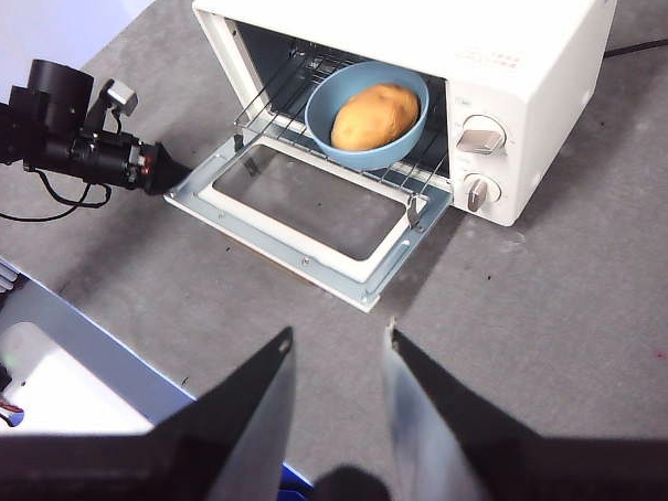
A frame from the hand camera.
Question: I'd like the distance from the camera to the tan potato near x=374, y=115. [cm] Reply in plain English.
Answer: Roughly 46.1 centimetres from the viewpoint.

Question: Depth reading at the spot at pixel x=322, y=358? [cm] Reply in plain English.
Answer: Roughly 50.2 centimetres.

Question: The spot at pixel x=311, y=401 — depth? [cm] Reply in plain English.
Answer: It's 48.3 centimetres away.

